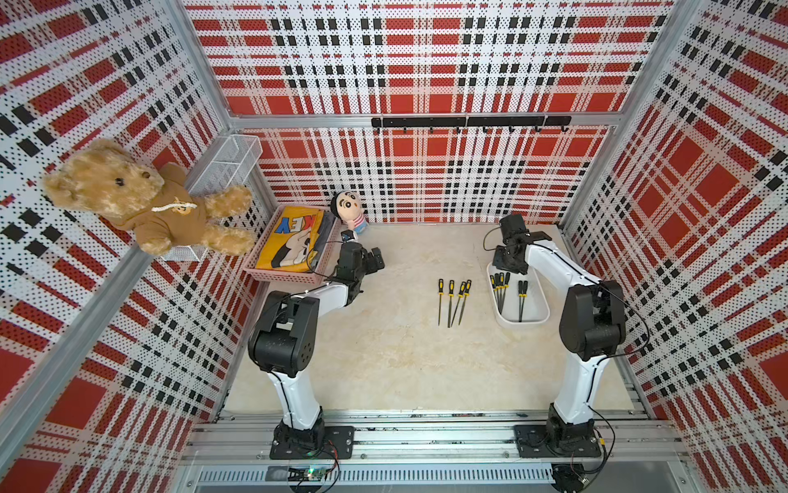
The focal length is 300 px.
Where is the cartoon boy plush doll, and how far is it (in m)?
(346, 204), 1.106 m
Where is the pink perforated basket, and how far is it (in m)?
(293, 276), 1.021 m
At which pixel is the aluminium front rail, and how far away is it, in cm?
(438, 433), 77.5 cm
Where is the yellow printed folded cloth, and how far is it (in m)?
(291, 243), 1.087 m
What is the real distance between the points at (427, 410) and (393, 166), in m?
0.793
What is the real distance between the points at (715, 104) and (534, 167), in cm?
47.9
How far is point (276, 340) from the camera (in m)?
0.511
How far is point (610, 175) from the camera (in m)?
1.016
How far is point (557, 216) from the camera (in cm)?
123.9
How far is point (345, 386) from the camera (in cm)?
84.1
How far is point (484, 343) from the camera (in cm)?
91.7
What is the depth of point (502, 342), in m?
0.920
